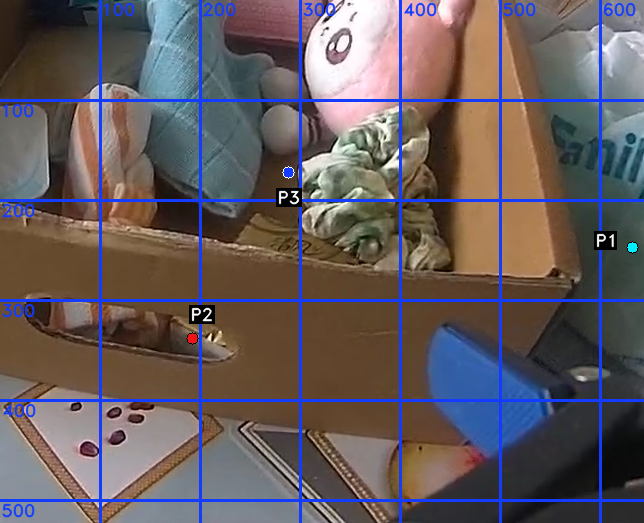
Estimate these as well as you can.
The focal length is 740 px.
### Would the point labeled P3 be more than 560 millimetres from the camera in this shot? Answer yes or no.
no

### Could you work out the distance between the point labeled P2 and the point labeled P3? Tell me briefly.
~137 millimetres

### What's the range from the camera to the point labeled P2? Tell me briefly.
Roughly 283 millimetres from the viewpoint.

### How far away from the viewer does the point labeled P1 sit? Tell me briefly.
Roughly 314 millimetres.

